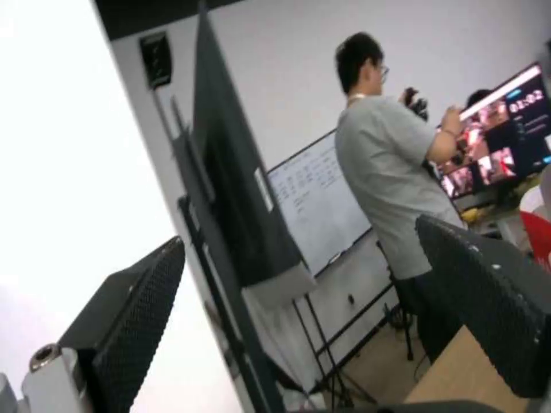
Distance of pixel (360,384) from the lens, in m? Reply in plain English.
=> Judging by eye, pixel (360,384) is 2.43 metres from the camera.
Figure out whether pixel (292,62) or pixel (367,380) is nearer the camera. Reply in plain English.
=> When pixel (367,380) and pixel (292,62) are compared by distance to the camera, the closer is pixel (367,380).
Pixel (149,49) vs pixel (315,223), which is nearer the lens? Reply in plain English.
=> Of pixel (149,49) and pixel (315,223), nearest the camera position is pixel (149,49).
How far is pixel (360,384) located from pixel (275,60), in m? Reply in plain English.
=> Pixel (360,384) and pixel (275,60) are 2.66 metres apart.
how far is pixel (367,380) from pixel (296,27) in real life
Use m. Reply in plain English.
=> distance from pixel (296,27) to pixel (367,380) is roughly 2.96 metres
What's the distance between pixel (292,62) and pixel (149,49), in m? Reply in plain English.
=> Going straight from pixel (292,62) to pixel (149,49) covers 2.42 metres.
